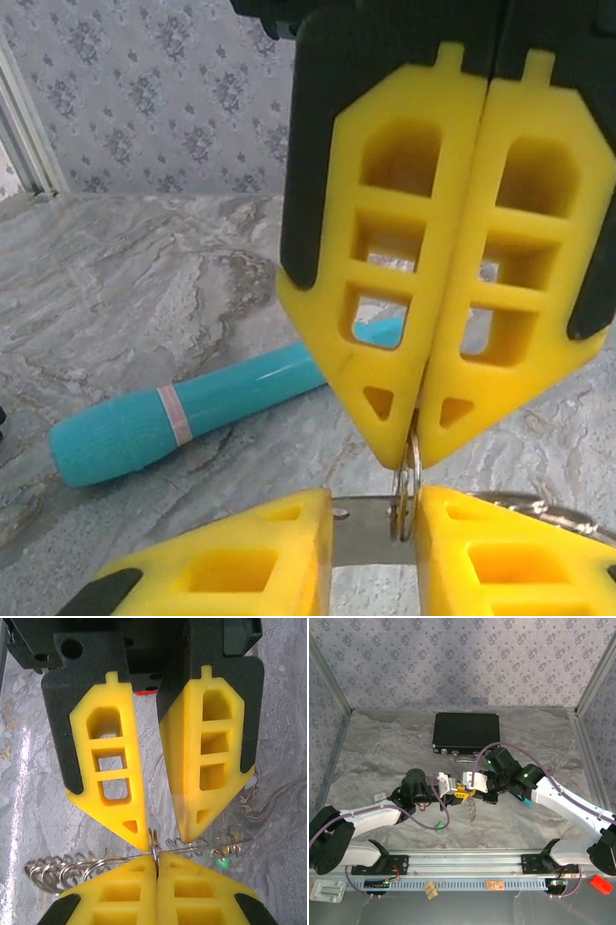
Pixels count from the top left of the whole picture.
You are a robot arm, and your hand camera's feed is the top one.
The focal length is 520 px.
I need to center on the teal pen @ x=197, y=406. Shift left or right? Left, judging by the image.
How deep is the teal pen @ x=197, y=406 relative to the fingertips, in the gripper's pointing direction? Looks like 187 millimeters.
